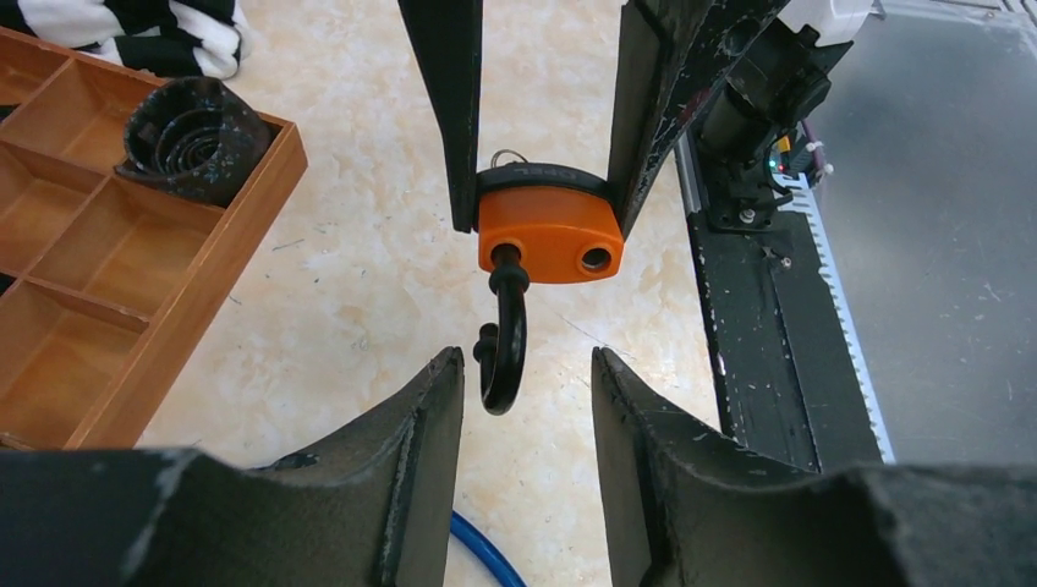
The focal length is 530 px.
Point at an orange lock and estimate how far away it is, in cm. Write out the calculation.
Location: (546, 214)
Edges: (478, 223), (616, 223)
Span in pixels = 616 - 478 = 138 px
Actual span ~ 4.0 cm
Depth = focal length * actual span / span in pixels = 530 * 4.0 / 138 = 15.4 cm
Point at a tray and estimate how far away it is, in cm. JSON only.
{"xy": [124, 257], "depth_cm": 37.6}
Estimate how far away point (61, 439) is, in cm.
31.9
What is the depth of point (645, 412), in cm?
9.9
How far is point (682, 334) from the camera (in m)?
0.423
